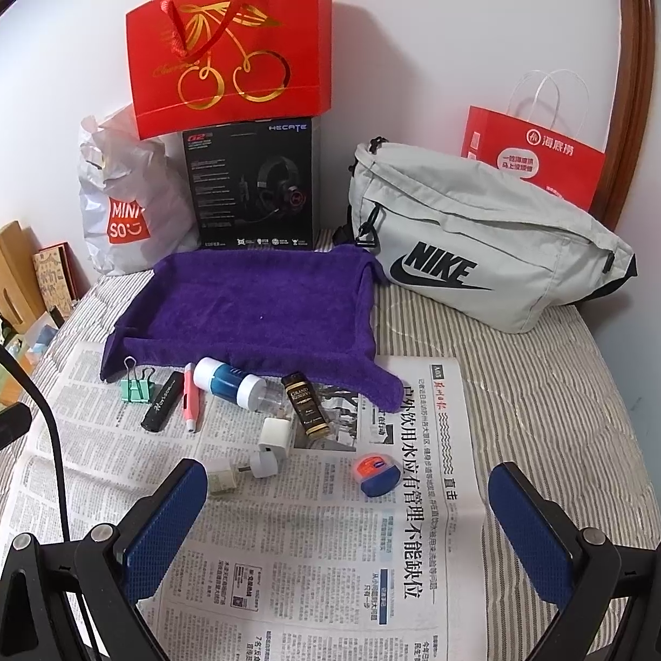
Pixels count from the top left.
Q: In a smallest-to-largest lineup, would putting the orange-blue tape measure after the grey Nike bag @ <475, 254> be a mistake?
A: yes
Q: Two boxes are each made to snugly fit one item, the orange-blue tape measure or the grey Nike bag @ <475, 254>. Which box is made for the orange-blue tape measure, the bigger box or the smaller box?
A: the smaller box
